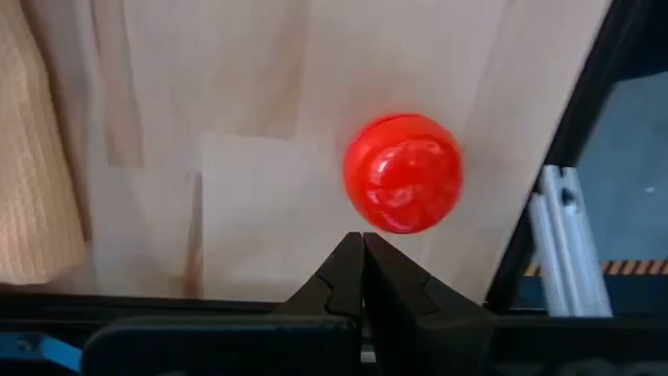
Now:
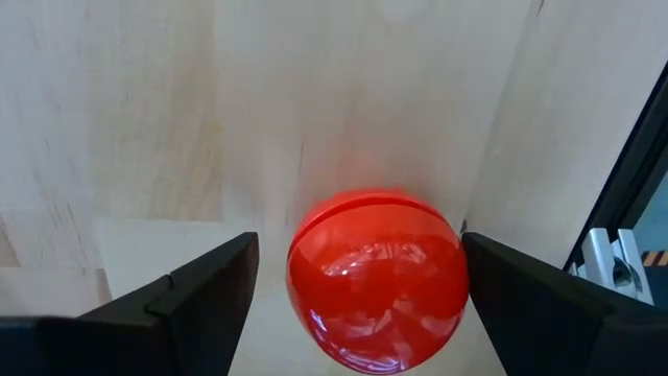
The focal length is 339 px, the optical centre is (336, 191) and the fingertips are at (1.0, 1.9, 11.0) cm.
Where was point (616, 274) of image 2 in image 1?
[564, 197]
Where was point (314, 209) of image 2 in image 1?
[359, 131]
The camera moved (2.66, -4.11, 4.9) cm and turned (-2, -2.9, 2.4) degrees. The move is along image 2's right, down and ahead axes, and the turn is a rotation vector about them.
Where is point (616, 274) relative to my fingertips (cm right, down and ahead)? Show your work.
In image 1: (564, 197)
Lens distortion: small
Without the rotation = (564, 197) rotated by (2, 2.9, -2.4) degrees = (590, 175)
Parallax in y = 175 - 274 = -99 px
Pixels from centre = 175 - 191 = -16 px
Depth = (focal length * move down - pixels from centre * move ahead) / parallax = (339 * (-4.11) - (-16) * 4.9) / (-99) = (-1393.29 - (-78.4)) / (-99) = -1314.89 / (-99) = 13.3 cm
Right of the camera = (x - centre x) * depth / focal length = (616 - 336) * 13.3 / 339 = 11.0 cm
Down from the camera = (y - centre y) * depth / focal length = (274 - 191) * 13.3 / 339 = 3.3 cm
From the fingertips = (right, down, depth) - fingertips = (11.0, 3.3, 13.3) - (1.0, 1.9, 11.0) = (10.0, 1.4, 2.3) cm
Between the fingers? no
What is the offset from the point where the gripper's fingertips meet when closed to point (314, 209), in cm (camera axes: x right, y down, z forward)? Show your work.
In image 1: (359, 131)
Lens distortion: small
Without the rotation = (359, 131) rotated by (2, 2.9, -2.4) degrees = (374, 117)
Parallax in y = 117 - 209 = -92 px
Pixels from centre = 117 - 191 = -74 px
Depth = (focal length * move down - pixels from centre * move ahead) / parallax = (339 * (-4.11) - (-74) * 4.9) / (-92) = (-1393.29 - (-362.6)) / (-92) = -1030.69 / (-92) = 11.2 cm
Right of the camera = (x - centre x) * depth / focal length = (314 - 336) * 11.2 / 339 = -0.7 cm
Down from the camera = (y - centre y) * depth / focal length = (209 - 191) * 11.2 / 339 = 0.6 cm
From the fingertips = (right, down, depth) - fingertips = (-0.7, 0.6, 11.2) - (1.0, 1.9, 11.0) = (-1.7, -1.3, 0.2) cm
Between the fingers? maybe
